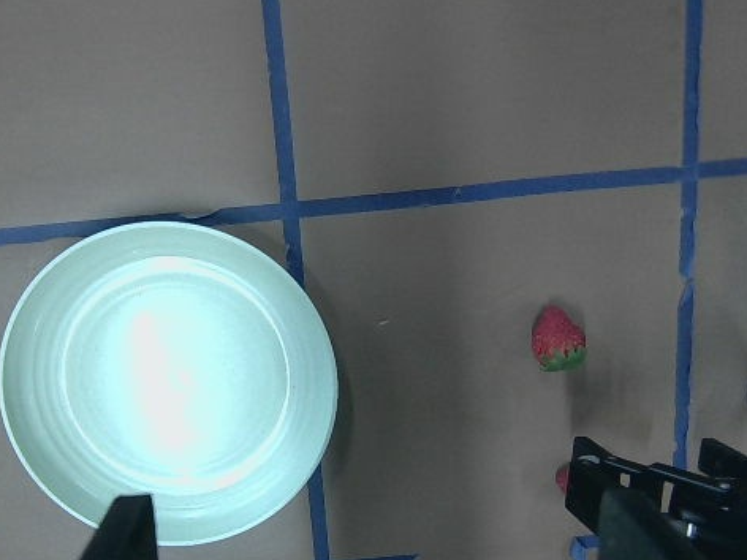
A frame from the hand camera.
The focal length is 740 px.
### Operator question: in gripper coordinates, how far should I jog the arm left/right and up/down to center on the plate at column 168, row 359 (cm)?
11.2 centimeters to the left, 3.8 centimeters down

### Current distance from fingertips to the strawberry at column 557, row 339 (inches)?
about 12.2 inches

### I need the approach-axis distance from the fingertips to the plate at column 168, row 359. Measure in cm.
about 28.8 centimeters

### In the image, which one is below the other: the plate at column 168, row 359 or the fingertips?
the fingertips

